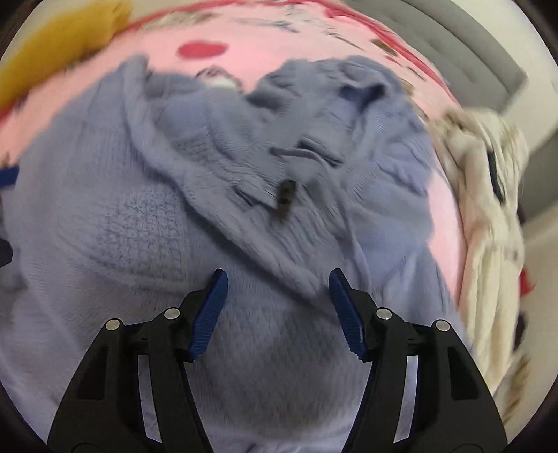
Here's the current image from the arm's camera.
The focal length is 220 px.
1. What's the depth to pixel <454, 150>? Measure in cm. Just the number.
27.2
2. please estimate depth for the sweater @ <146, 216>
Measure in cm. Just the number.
11.3
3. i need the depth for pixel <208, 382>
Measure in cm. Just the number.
8.9
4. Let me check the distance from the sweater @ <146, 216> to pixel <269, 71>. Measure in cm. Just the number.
25.6
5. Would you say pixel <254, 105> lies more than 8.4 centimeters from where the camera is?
Yes
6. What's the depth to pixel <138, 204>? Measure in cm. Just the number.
11.3
